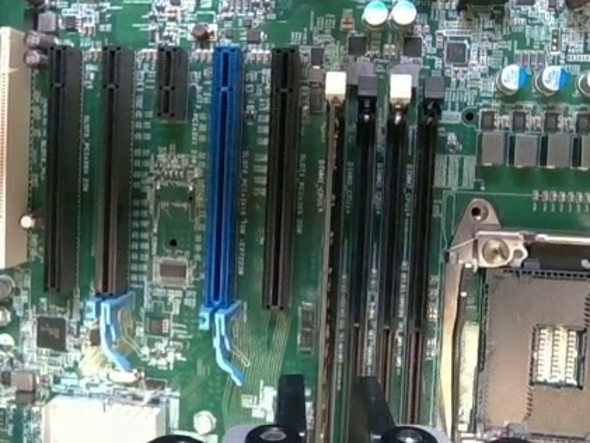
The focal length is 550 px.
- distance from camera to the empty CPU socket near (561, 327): 19.0 centimeters
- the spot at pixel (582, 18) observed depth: 18.0 centimeters
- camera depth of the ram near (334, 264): 19.5 centimeters
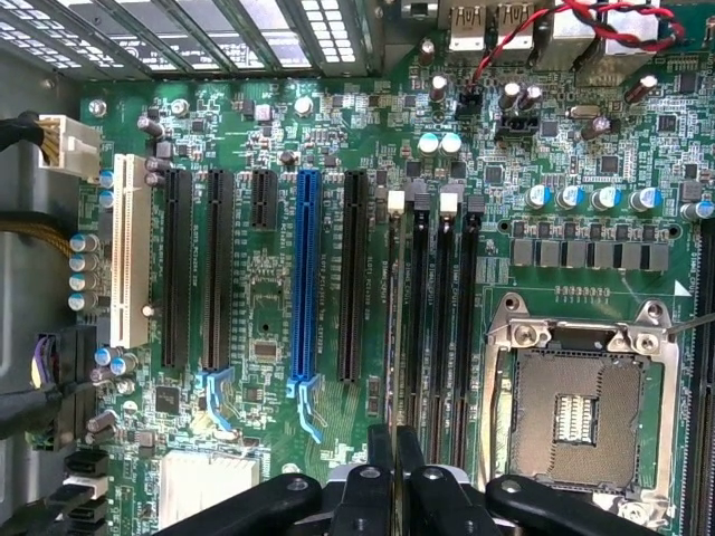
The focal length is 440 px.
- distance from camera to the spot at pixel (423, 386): 19.0 centimeters
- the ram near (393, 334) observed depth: 19.0 centimeters
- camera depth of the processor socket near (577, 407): 18.3 centimeters
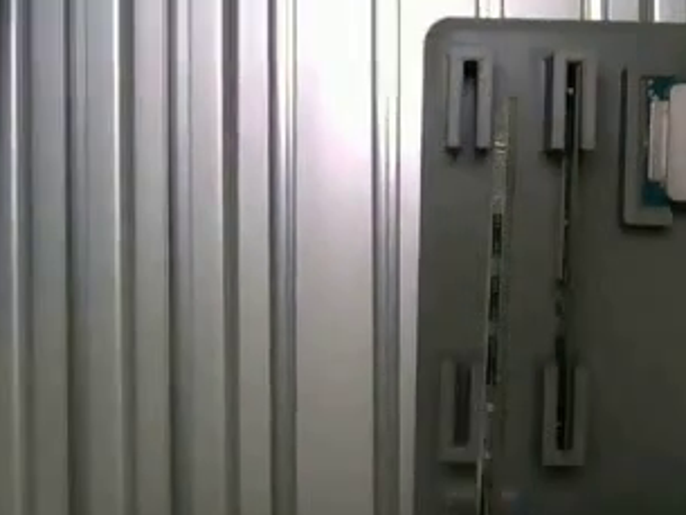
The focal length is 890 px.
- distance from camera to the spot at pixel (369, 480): 34.4 centimeters
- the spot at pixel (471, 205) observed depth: 32.6 centimeters
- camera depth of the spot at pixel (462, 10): 32.9 centimeters
